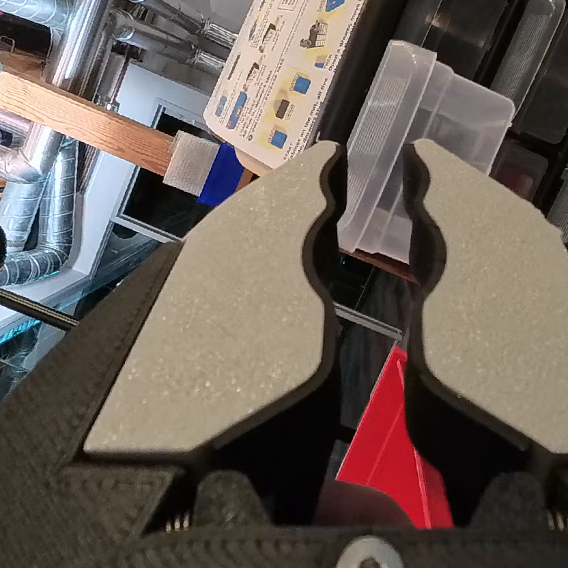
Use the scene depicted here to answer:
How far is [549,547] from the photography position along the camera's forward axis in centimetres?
5.2

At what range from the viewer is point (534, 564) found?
5.1 cm

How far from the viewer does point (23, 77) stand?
2.860 m

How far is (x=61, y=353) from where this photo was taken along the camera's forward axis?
3.26 inches

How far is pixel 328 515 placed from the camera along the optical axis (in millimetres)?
161

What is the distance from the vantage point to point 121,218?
4397mm

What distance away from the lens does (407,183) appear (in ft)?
0.387

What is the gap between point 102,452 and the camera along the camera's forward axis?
0.233ft
